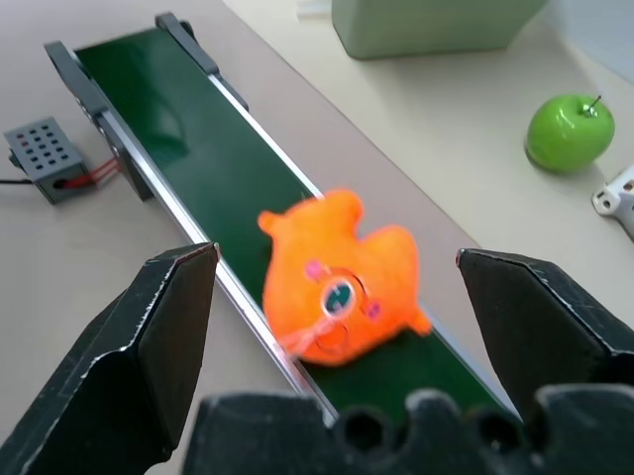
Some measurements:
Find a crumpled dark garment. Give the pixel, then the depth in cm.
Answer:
The camera can't see the crumpled dark garment from here.
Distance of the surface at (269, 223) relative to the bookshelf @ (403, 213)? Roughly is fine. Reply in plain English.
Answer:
I can't answer that: there isn't a bookshelf in the photo.
Give me the range from the camera to the surface at (17, 171). Roughly is fine. Reply in plain English.
Answer:
I'd say 33 centimeters.
Where in the image do you see any toy, and how far from the camera (in cm)?
Answer:
(341, 288), 19 centimeters
